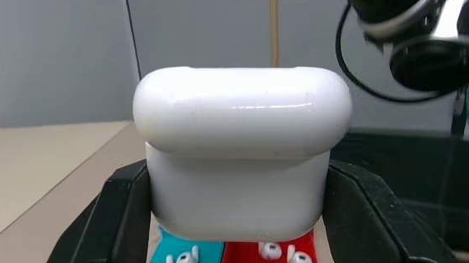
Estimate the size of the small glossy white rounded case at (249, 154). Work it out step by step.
Real size ≈ 4.7 cm
Endpoints: (147, 154), (328, 154)
Apparent size = 328 - 147 = 181 px
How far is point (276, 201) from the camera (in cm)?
8.7
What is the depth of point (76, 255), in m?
0.061
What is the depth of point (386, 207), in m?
0.067
